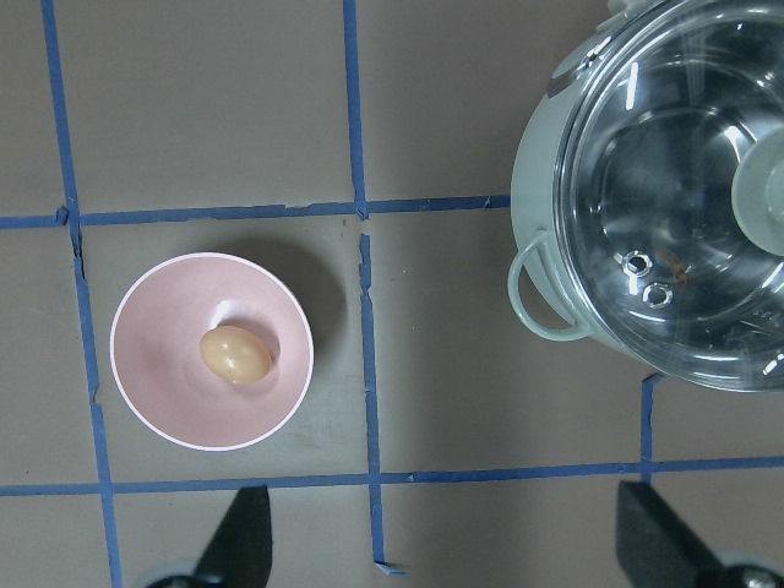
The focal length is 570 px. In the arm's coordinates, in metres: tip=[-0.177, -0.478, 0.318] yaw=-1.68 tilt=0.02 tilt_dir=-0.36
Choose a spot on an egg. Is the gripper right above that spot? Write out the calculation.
Egg: pixel (235, 354)
Spot straight below the gripper: (411, 327)
Gap right in the picture ≈ -0.139 m
Gap up in the picture ≈ -0.013 m
Picture right, in the arm's axes = (cos(yaw), sin(yaw)) = (cos(-1.68), sin(-1.68)) = (-0.109, -0.994)
Picture up, in the arm's axes = (-sin(yaw), cos(yaw)) = (0.994, -0.109)
Move = gap right × picture right + gap up × picture up = -0.139 × (-0.109, -0.994) + (-0.013) × (0.994, -0.109) = (0.002, 0.140) m
Target = tip + move = (-0.177, -0.478) + (0.002, 0.140) = (-0.175, -0.338) m
Distance to move = √(0.002² + 0.140²) = 0.140 m
Lined up (within 0.02 m)? 0.140 ≥ 0.02, so no
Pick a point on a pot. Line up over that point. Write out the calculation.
Pot: pixel (539, 159)
Spot straight below the gripper: (411, 327)
Gap right in the picture ≈ 0.085 m
Gap up in the picture ≈ 0.124 m
Picture right, in the arm's axes = (cos(yaw), sin(yaw)) = (cos(-1.68), sin(-1.68)) = (-0.109, -0.994)
Picture up, in the arm's axes = (-sin(yaw), cos(yaw)) = (0.994, -0.109)
Move = gap right × picture right + gap up × picture up = 0.085 × (-0.109, -0.994) + 0.124 × (0.994, -0.109) = (0.114, -0.098) m
Target = tip + move = (-0.177, -0.478) + (0.114, -0.098) = (-0.063, -0.576) m
Distance to move = √(0.114² + (-0.098)²) = 0.150 m
Lined up to begin with (within 0.02 m)? 0.150 ≥ 0.02, so no
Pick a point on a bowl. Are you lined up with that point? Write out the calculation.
Bowl: pixel (153, 397)
Spot straight below the gripper: (411, 327)
Gap right in the picture ≈ -0.202 m
Gap up in the picture ≈ -0.043 m
Picture right, in the arm's axes = (cos(yaw), sin(yaw)) = (cos(-1.68), sin(-1.68)) = (-0.109, -0.994)
Picture up, in the arm's axes = (-sin(yaw), cos(yaw)) = (0.994, -0.109)
Move = gap right × picture right + gap up × picture up = -0.202 × (-0.109, -0.994) + (-0.043) × (0.994, -0.109) = (-0.021, 0.205) m
Target = tip + move = (-0.177, -0.478) + (-0.021, 0.205) = (-0.198, -0.273) m
Distance to move = √((-0.021)² + 0.205²) = 0.206 m
Lined up (within 0.02 m)? 0.206 ≥ 0.02, so no
